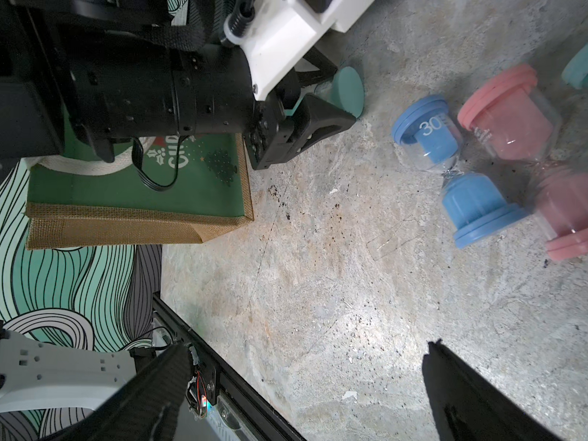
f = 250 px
[request] please estimate depth for the spot at pixel (399, 315)
[reply] Estimated at 230 mm.
[request] please estimate depth for the spot at pixel (301, 219)
[reply] Estimated at 319 mm.
[request] please estimate depth for the spot at pixel (187, 274)
[reply] Estimated at 572 mm.
[request] please estimate depth for the spot at pixel (91, 371)
[reply] Estimated at 353 mm.
[request] please estimate depth for the spot at pixel (418, 394)
[reply] Estimated at 216 mm.
[request] please estimate depth for the spot at pixel (266, 308)
[reply] Estimated at 367 mm.
[request] What distance is the spot at pixel (302, 331) from the camera at?
[reply] The depth is 314 mm.
[request] How far is the spot at pixel (399, 315) away from the spot at pixel (187, 274)?
[reply] Roughly 484 mm.
